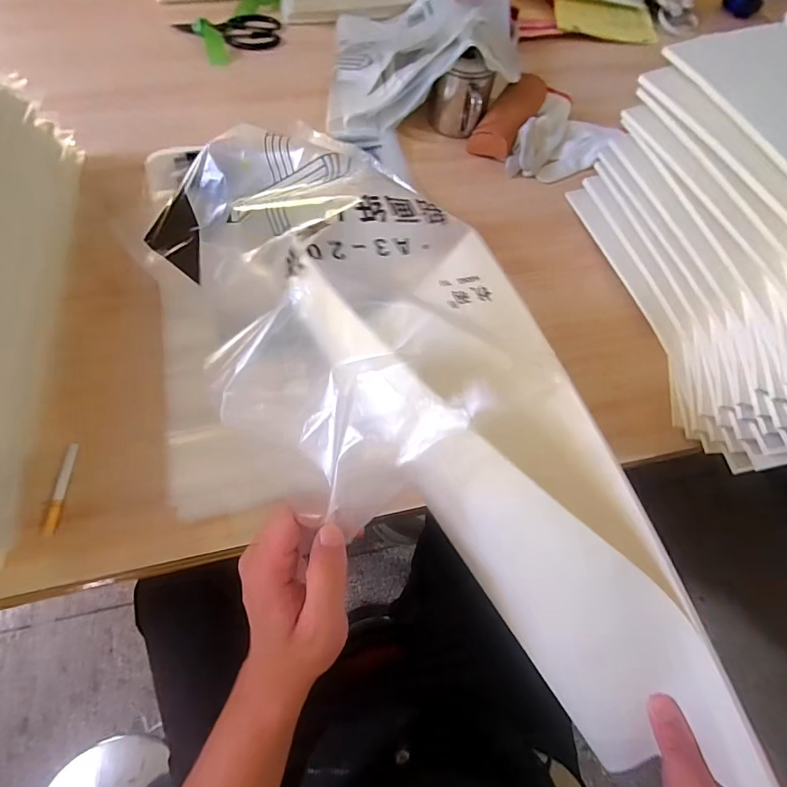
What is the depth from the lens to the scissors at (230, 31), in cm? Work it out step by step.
Edge pixels: (173, 28), (282, 28)
Real size across the line of sight ~ 18.5 cm
Size in the image = 282 - 173 = 109 px
Focal length ~ 420 px
Depth = focal length * real size / size in the image = 420 * 18.5 / 109 = 71.3 cm
